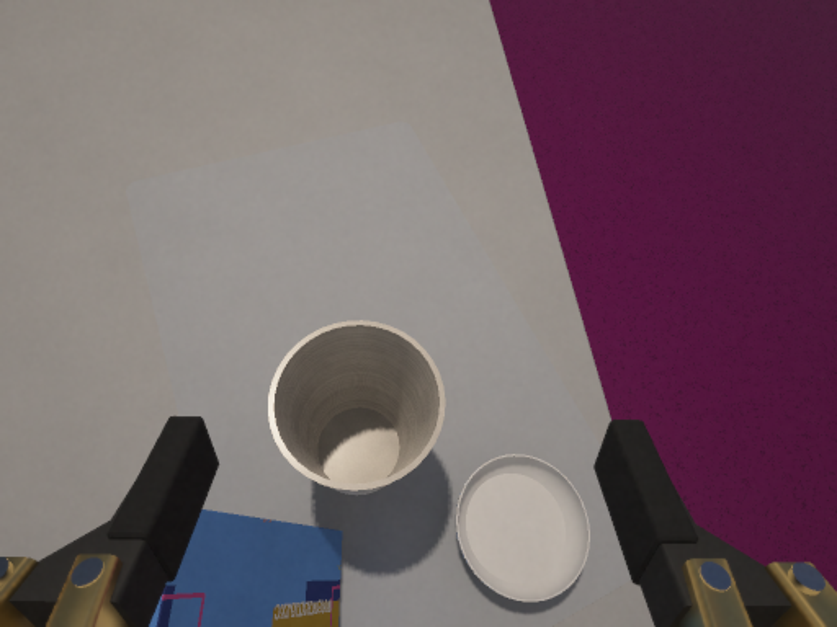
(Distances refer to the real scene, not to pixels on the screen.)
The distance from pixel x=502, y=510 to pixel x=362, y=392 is 4.9 inches.
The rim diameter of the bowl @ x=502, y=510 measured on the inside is 3.4 inches.
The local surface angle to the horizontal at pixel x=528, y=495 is 0°.
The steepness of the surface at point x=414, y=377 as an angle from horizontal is 83°.
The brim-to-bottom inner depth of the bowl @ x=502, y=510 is 0.7 inches.
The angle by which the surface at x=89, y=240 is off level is 0°.
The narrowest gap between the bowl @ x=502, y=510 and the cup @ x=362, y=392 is 1.6 inches.
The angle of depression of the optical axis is 61°.
